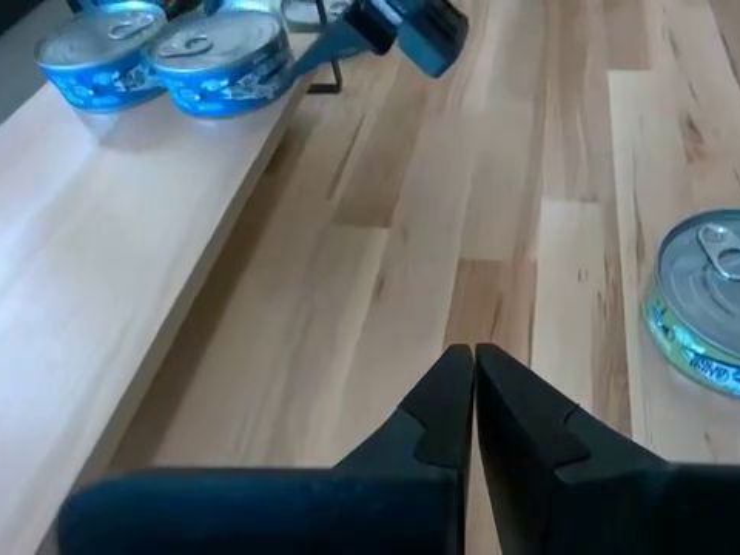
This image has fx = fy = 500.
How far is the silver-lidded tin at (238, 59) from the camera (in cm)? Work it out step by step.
Physical size ~ 7.8 cm
Edges: (160, 78), (289, 47)
Size in pixels = sqrt((289 - 160)**2 + (78 - 47)**2) = 133 px
Distance = focal length * physical size / size in pixels = 500 * 7.8 / 133 = 29.3 cm
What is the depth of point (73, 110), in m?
0.334
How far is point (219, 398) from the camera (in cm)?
24.3
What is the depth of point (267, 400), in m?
0.240
